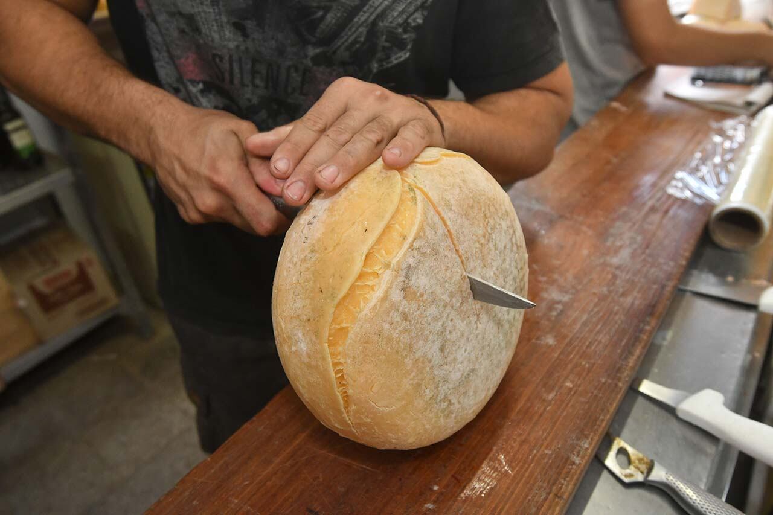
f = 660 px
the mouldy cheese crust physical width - 26.2 centimeters.
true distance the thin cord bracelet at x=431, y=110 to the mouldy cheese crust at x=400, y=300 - 21.1 centimeters.
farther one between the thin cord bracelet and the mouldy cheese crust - The thin cord bracelet.
